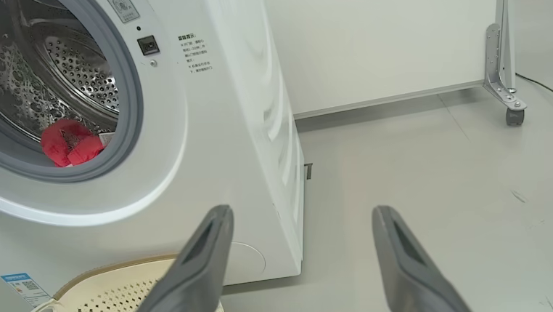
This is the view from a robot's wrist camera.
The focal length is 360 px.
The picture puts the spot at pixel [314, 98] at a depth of 95.3 centimeters.
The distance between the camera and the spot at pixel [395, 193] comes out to 70.6 centimeters.
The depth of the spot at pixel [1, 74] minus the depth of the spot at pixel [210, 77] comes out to 14.2 centimeters.
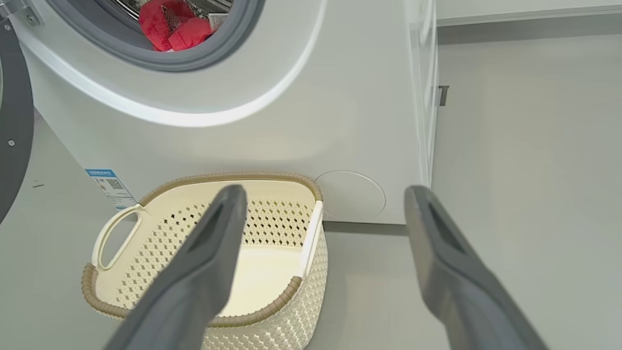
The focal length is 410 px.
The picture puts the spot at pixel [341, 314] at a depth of 47.8 centimeters.
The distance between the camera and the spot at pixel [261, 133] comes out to 47.9 centimeters.
